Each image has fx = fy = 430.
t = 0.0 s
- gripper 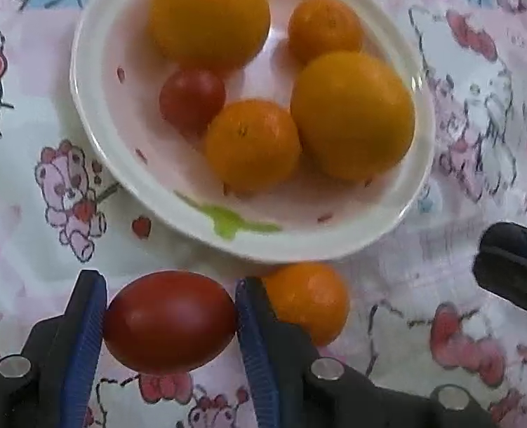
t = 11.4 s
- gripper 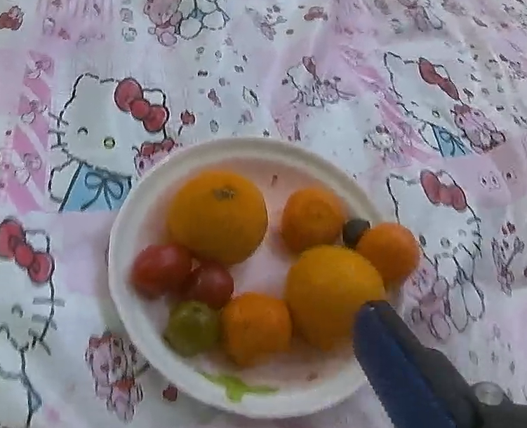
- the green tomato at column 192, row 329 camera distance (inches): 9.2
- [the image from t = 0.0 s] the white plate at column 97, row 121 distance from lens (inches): 6.9
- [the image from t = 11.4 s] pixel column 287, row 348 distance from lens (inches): 10.4
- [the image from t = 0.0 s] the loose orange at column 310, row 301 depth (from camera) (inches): 6.8
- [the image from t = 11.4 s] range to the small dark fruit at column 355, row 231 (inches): 11.8
